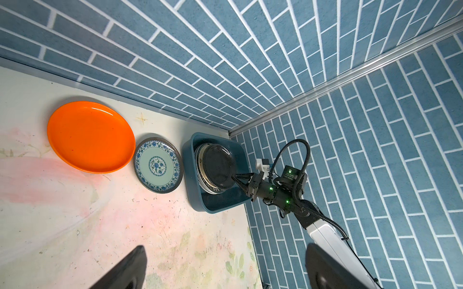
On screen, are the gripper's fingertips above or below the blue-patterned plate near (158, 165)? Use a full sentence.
In the photo, the gripper's fingertips are below the blue-patterned plate near (158, 165).

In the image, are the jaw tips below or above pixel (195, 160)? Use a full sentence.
The jaw tips appear below pixel (195, 160) in the image.

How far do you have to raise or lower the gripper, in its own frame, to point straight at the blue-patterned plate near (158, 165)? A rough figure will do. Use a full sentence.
The up/down move of the end effector in its own frame that lines it up with the blue-patterned plate near (158, 165) is 14 cm down.

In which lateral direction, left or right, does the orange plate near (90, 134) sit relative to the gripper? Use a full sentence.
Relative to my fingers, the orange plate near (90, 134) is on my left.

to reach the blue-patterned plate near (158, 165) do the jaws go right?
nope

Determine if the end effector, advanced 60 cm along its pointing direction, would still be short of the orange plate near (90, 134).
nope

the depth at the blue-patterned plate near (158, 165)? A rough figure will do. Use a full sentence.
Seen from the camera, the blue-patterned plate near (158, 165) lies at a depth of 46 cm.

